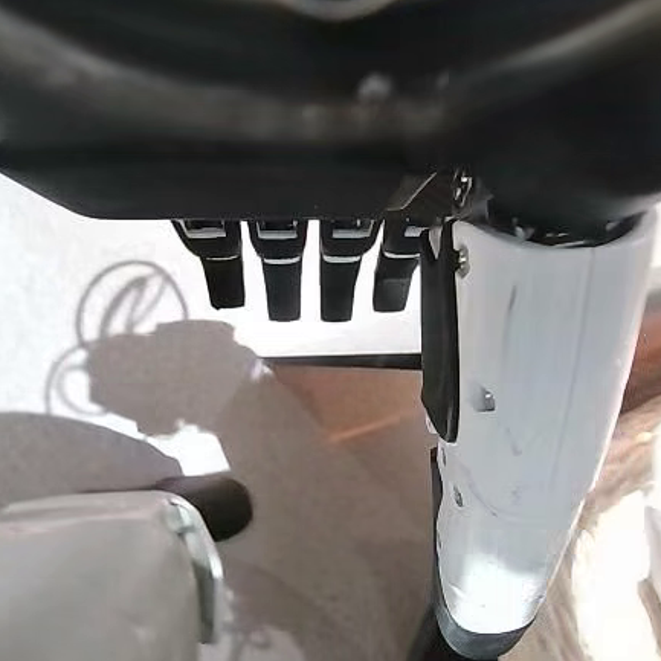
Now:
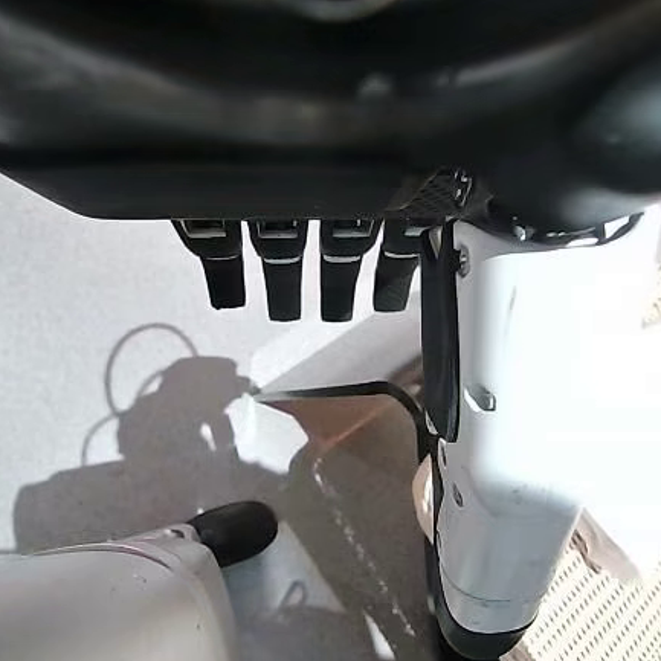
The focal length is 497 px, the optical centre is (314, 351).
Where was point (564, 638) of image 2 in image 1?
out of view
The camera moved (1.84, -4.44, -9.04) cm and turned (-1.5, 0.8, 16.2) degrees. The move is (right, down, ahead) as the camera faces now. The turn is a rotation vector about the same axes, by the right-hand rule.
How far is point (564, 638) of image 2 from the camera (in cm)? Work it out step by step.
In image 1: out of view, so can't triangulate
Depth by eye ≈ 32.2 cm
